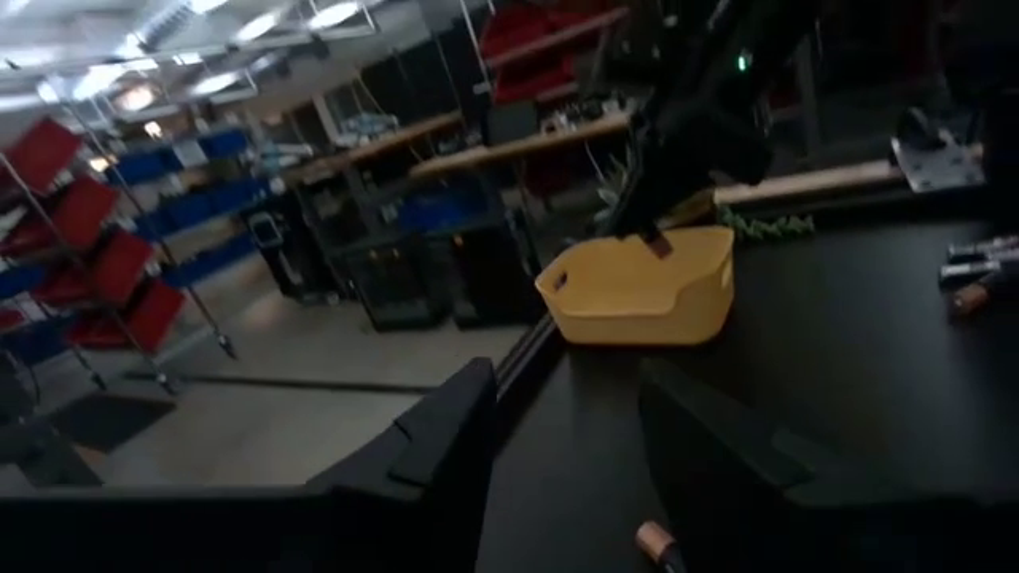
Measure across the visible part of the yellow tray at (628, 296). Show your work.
True size: about 15.6 cm
Edge pixels: (537, 285), (733, 285)
Size in the image = 733 - 537 = 196 px
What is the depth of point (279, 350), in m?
3.213
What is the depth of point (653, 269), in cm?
46.1
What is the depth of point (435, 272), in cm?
268.0
